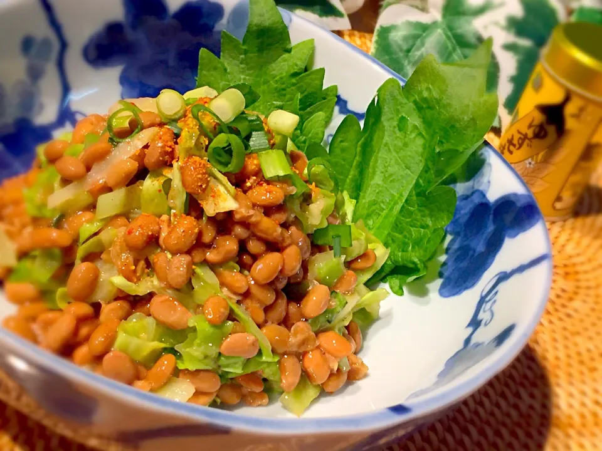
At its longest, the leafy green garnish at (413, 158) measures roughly 7.6 centimetres.
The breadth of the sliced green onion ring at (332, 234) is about 0.9 centimetres.
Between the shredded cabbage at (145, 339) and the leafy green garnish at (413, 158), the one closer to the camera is the shredded cabbage.
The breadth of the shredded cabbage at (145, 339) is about 1.6 centimetres.
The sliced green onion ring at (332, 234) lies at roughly 20.9 centimetres from the camera.
